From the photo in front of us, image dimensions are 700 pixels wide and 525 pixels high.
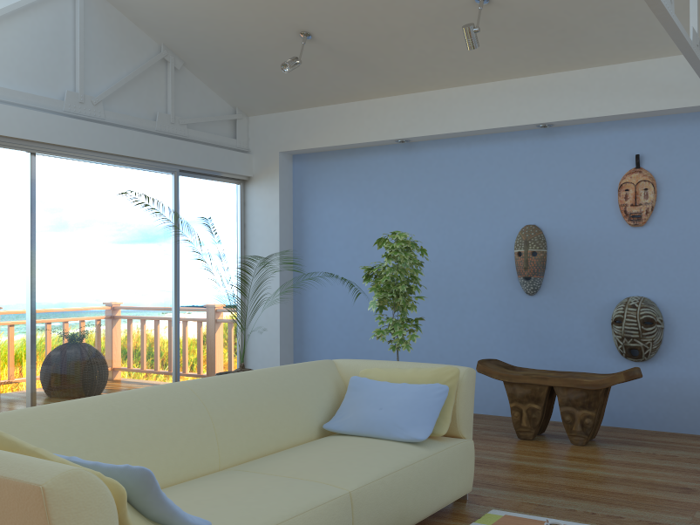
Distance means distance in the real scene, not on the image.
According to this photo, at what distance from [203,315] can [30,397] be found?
177 centimetres

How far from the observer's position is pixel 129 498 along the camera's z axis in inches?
82.2

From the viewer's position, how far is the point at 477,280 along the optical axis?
608cm

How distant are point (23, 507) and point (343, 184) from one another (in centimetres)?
518

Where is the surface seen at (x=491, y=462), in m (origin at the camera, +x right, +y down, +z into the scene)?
(0.82, 1.17, 4.48)

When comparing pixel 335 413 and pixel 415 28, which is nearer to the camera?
pixel 335 413

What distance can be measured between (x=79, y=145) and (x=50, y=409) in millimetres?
3256

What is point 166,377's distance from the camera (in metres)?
6.24

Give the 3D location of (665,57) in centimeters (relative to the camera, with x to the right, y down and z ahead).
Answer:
(212, -137, 515)

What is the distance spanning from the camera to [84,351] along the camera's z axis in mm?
5585

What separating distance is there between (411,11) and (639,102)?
167 cm

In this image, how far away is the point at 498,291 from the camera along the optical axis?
19.6 feet

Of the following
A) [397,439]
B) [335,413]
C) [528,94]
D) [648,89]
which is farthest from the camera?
[528,94]

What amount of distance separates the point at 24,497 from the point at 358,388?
212cm

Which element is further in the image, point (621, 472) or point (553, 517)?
point (621, 472)

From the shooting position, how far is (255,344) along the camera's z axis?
7.03m

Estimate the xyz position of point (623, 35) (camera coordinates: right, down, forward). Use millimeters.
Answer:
(1792, -1486, 5035)

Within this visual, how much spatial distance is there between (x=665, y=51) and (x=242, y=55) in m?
3.14

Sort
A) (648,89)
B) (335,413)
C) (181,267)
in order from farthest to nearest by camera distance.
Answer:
(181,267)
(648,89)
(335,413)

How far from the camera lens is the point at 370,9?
209 inches

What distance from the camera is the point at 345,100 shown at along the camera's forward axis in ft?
21.3

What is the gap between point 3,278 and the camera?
506 cm
